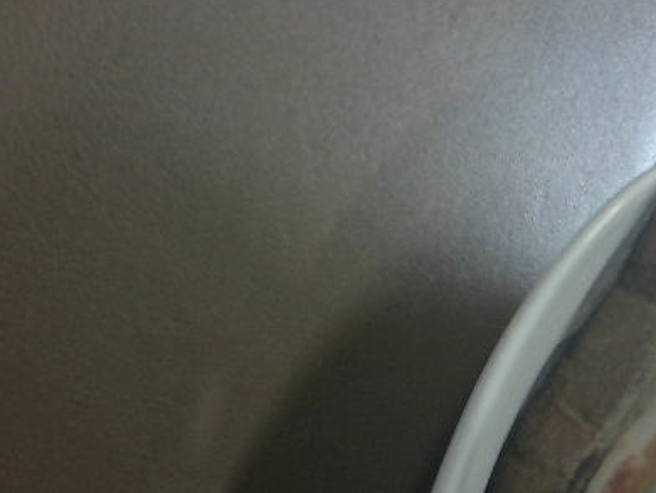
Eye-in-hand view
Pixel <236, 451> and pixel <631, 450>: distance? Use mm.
75 mm
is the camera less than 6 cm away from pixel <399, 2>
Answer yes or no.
No
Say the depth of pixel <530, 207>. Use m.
0.179 m
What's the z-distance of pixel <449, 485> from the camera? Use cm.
13.2 cm
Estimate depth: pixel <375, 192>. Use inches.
5.9 in
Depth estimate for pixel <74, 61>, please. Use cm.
11.0 cm
